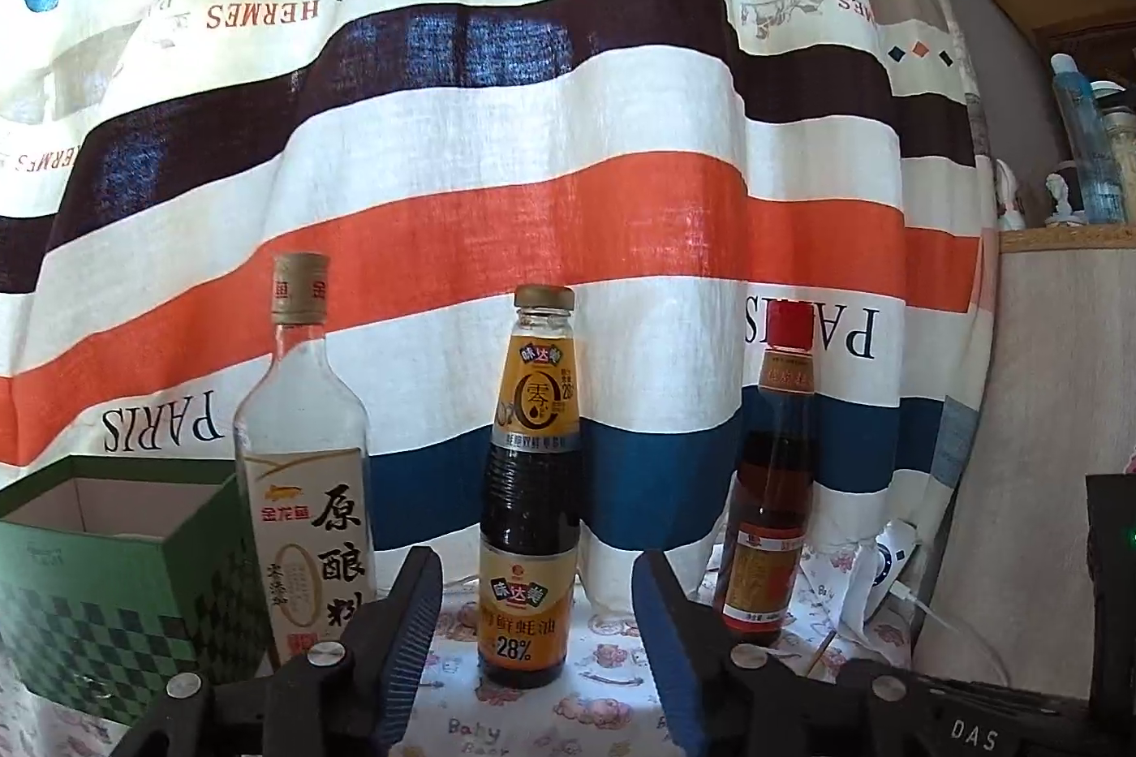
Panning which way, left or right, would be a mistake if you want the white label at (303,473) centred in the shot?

Right.

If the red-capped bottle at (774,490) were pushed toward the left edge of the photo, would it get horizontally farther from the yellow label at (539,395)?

No.

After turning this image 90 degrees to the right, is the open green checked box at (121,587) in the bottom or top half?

Top.

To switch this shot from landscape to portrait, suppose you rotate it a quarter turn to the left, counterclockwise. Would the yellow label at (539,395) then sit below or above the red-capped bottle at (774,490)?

Below.

